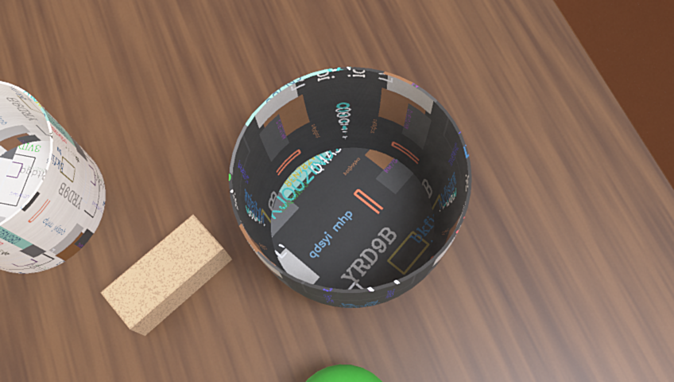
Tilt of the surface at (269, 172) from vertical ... 9°
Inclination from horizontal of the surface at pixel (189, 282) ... 89°
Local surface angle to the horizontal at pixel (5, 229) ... 90°
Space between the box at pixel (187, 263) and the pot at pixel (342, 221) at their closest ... 2.1 centimetres
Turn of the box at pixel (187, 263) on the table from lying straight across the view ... 43°
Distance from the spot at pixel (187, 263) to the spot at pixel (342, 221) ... 9.9 centimetres
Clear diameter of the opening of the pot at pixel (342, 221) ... 12.1 centimetres
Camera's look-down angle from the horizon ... 70°
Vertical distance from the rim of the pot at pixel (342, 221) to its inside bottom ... 8.4 centimetres
